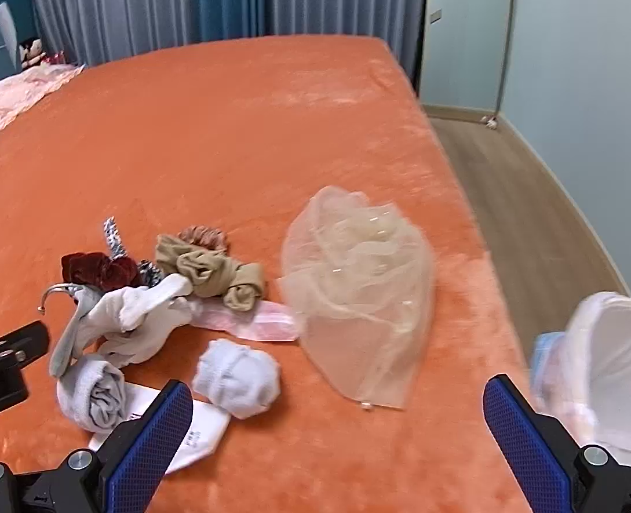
Question: In three-dimensional space, how far apart are the surface at (97, 61) and the balled sock near (237, 377) (metres)? Digits only.
Answer: 2.371

Question: how far is the surface at (363, 447) from the surface at (474, 109) in real life
I need it in metres. Digits only.
Answer: 2.118

Question: nearer the camera? the surface at (379, 115) or the balled sock near (237, 377)
Answer: balled sock near (237, 377)

Question: Work out how far the surface at (188, 48) is from the surface at (128, 176). I need it in metres. Digits only.
Answer: 1.080

Question: Along the viewing direction, how far away is the surface at (97, 61) (metres)? Digits only.
Answer: 1.697

Question: From the camera, how far is the surface at (363, 447) (metres)? Digits only.
Answer: 0.225

Question: camera to the surface at (314, 232) longer than camera to the surface at (188, 48)? Write 1 for yes and 0 for no.
Answer: 0

